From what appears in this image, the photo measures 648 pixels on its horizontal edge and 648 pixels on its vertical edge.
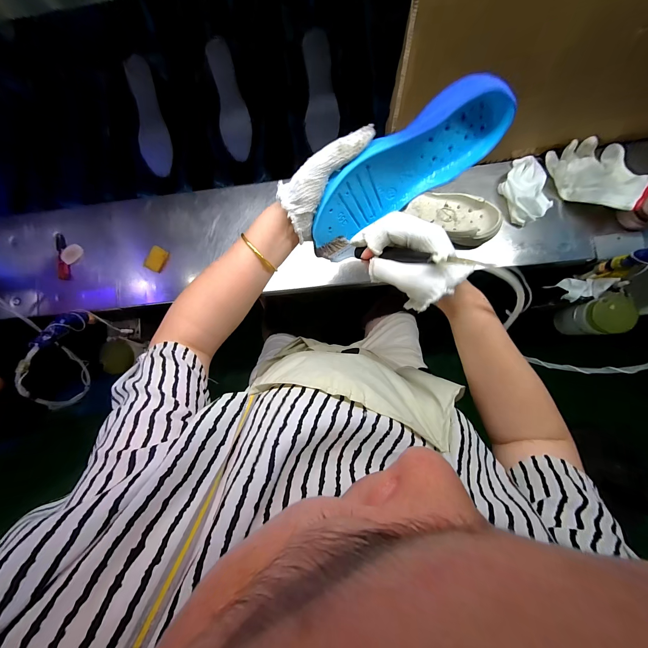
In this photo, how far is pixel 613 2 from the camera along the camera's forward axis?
324 mm

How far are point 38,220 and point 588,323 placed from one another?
4.068 feet

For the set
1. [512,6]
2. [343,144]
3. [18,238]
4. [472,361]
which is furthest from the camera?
[18,238]

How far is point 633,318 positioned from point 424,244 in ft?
1.845

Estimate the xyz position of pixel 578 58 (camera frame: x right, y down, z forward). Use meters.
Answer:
(0.344, -0.359, 0.375)

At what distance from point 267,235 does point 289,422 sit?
21.1 centimetres

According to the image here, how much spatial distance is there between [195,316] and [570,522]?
0.380 m

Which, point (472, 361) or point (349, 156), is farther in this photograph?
point (472, 361)

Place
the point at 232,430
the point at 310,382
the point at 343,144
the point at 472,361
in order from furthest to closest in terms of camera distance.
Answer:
the point at 472,361
the point at 343,144
the point at 310,382
the point at 232,430

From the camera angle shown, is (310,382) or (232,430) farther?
(310,382)

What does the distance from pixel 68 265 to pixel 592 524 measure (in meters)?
0.928

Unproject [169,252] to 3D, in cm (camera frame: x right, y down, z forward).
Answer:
(-34.0, -15.7, 60.9)

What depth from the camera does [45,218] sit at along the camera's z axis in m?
0.656

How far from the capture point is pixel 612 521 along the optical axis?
21.9 centimetres

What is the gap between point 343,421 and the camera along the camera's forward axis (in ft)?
0.709

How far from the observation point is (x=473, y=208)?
530 millimetres

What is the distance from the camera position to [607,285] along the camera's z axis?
54.9 centimetres

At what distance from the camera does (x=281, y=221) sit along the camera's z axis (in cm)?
31.8

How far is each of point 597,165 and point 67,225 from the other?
1134 millimetres

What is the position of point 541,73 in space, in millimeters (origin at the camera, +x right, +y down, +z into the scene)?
(311, -359, 398)

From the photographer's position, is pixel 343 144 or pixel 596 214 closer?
pixel 343 144

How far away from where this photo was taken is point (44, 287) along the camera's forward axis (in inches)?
25.08

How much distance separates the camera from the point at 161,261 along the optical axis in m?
0.598
